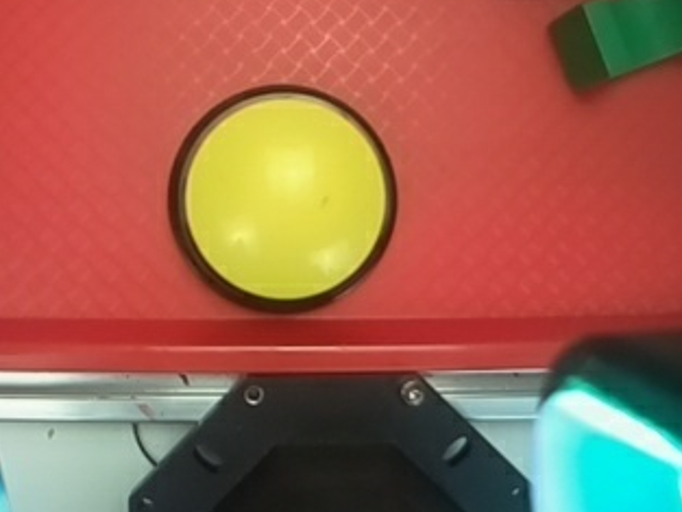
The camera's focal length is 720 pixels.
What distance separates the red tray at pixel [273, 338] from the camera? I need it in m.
Roughly 0.272 metres.

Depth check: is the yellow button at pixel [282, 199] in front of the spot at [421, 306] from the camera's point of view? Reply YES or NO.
YES

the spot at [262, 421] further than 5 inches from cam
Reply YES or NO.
YES

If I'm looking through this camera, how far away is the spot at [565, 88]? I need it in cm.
About 28.9 centimetres from the camera.

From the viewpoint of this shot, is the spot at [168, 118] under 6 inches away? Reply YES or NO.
NO

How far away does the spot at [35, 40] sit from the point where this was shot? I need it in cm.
Roughly 26.7 centimetres from the viewpoint.

